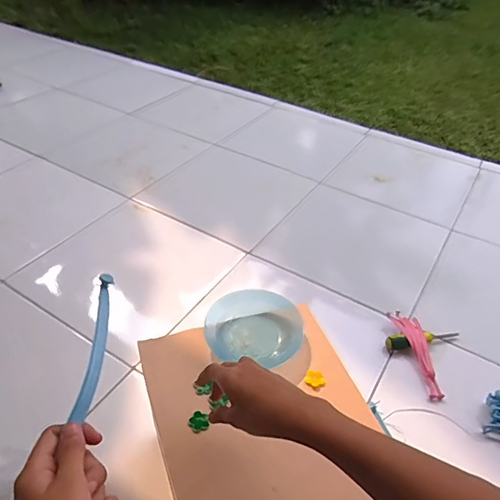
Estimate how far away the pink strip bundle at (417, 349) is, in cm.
87.4
